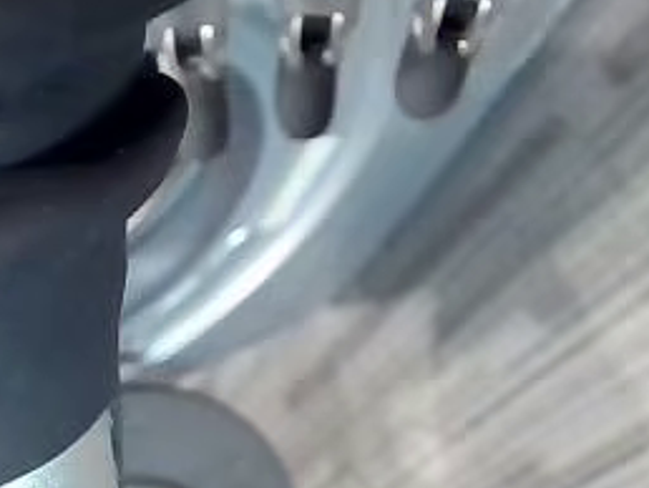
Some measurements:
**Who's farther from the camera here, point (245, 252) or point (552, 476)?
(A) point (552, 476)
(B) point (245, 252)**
(A)

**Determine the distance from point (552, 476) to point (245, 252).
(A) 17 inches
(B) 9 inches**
(A)

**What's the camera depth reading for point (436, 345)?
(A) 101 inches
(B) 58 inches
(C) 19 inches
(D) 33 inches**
(D)

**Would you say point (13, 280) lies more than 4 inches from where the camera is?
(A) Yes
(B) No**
(B)

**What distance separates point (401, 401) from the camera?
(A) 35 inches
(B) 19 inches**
(A)

